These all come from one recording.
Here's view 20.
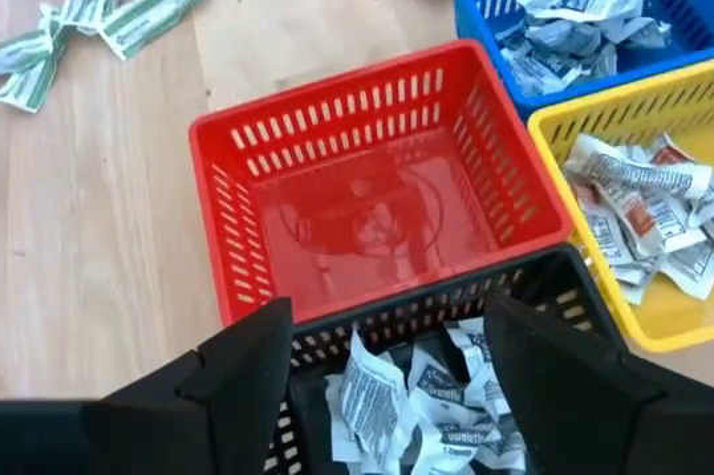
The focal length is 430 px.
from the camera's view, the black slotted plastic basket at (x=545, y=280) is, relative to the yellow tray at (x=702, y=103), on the left.
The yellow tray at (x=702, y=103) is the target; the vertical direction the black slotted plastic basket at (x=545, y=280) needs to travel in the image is up.
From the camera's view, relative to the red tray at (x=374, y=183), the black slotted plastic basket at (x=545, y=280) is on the right.
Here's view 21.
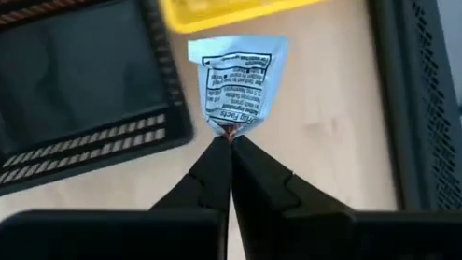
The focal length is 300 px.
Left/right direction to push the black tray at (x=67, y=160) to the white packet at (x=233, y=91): right.
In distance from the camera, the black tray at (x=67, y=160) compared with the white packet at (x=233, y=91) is farther.
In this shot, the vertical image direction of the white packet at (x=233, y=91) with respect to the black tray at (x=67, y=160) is up.
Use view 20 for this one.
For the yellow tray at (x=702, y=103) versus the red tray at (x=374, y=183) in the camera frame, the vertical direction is up.
